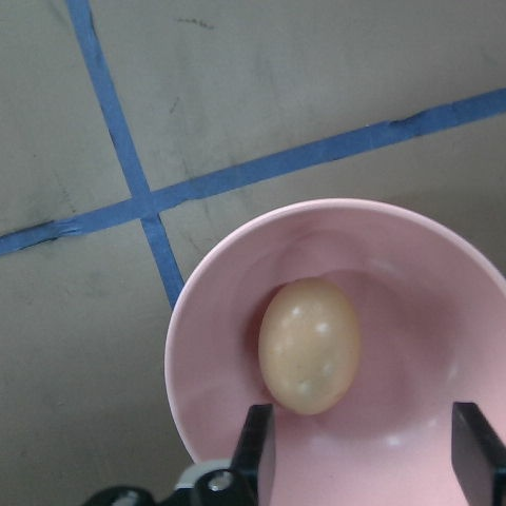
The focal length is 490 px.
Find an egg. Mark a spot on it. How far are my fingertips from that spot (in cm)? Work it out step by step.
Where the fingertips would meet: pixel (361, 429), depth ≈ 16.0 cm
Egg: pixel (310, 331), depth ≈ 19.5 cm
Forward = object depth − fingertip depth = 19.5 − 16.0 = 3.5 cm
Right of the fingertips ≈ -1.8 cm
Down from the fingertips ≈ -2.7 cm
Straight-line distance = √(forward² + right² + down²) = √(3.5² + (-1.8)² + (-2.7)²) = 4.8 cm
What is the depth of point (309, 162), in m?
0.216
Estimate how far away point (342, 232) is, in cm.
19.6
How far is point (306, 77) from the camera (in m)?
0.210
